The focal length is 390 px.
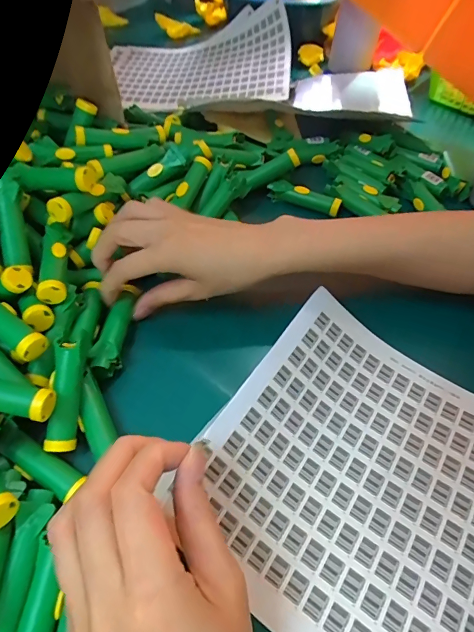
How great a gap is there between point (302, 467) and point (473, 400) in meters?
0.141

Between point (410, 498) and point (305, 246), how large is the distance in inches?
7.16

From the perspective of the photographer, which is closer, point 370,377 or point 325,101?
point 370,377

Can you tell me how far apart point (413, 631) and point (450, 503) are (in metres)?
0.076

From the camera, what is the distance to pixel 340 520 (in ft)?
0.814

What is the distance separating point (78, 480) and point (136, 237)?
0.168 m

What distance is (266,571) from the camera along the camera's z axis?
0.760ft

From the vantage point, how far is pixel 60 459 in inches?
10.02

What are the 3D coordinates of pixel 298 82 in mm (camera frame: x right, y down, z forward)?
(90, -341, 558)

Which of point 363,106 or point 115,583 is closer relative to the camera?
point 115,583

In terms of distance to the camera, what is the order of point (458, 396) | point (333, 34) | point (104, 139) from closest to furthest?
point (458, 396) → point (104, 139) → point (333, 34)

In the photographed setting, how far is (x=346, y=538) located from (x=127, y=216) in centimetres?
26.3

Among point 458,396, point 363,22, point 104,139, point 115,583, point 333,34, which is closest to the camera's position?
point 115,583

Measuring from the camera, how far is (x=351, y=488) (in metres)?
0.259

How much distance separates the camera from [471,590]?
22.8cm

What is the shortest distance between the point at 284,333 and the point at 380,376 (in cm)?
8.3

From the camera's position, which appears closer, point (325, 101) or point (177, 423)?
point (177, 423)

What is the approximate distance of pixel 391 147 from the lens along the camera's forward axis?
0.415 metres

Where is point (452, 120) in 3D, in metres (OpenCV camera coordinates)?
(0.287, -0.261, 0.511)

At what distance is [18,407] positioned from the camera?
0.236 metres

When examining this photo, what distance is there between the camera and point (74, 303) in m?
0.303

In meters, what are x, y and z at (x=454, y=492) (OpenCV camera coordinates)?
(0.142, 0.115, 0.257)

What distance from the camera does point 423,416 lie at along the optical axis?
28.7 centimetres
